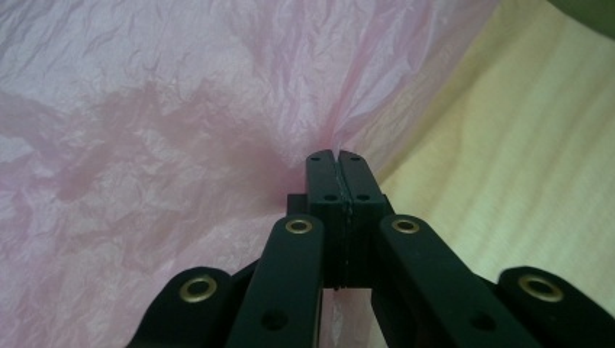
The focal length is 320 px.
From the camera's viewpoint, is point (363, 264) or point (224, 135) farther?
point (224, 135)

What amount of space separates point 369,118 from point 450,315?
7.4cm

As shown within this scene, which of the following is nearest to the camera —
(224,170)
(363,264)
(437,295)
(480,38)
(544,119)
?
(437,295)

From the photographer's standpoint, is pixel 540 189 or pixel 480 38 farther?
pixel 480 38

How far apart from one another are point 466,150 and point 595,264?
0.057 meters

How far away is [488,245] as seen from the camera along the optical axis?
10.9cm

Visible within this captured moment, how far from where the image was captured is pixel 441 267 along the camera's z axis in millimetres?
60

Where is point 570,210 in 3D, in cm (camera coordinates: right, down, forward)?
(9.7, 1.4, 11.5)

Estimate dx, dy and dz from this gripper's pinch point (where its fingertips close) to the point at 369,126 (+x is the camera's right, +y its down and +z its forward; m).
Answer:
(0.012, -0.024, -0.004)

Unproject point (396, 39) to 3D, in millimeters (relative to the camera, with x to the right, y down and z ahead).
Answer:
(37, -55, 129)

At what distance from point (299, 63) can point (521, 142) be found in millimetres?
95

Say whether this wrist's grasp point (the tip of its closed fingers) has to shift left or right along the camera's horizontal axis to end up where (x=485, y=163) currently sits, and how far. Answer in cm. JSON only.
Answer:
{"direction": "right", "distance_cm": 6.0}

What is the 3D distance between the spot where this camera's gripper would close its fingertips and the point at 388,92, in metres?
0.043

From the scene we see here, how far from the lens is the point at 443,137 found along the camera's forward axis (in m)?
0.126

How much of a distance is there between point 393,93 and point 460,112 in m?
0.036

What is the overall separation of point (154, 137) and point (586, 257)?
0.155 m

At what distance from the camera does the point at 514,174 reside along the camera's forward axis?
120mm

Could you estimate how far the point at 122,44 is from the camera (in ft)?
0.432

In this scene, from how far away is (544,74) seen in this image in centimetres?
14.2

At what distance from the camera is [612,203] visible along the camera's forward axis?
0.117 m

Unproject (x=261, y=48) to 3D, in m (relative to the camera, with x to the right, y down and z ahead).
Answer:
(-0.019, -0.052, 0.130)

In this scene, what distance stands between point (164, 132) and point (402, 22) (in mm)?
106

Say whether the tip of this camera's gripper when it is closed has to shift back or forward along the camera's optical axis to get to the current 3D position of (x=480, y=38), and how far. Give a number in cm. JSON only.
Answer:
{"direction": "forward", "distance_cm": 3.8}

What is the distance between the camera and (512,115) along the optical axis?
13.1 cm

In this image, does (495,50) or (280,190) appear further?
(495,50)

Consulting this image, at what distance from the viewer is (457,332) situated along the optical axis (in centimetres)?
4.7

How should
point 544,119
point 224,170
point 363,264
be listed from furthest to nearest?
1. point 544,119
2. point 224,170
3. point 363,264
